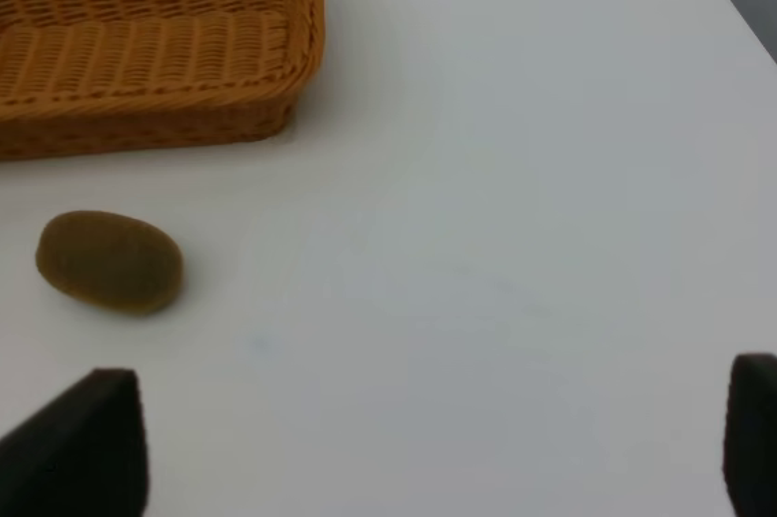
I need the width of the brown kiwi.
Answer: 5 cm.
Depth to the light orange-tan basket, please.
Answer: 50 cm.
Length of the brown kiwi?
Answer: 8 cm.
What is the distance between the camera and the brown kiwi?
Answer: 43 cm.
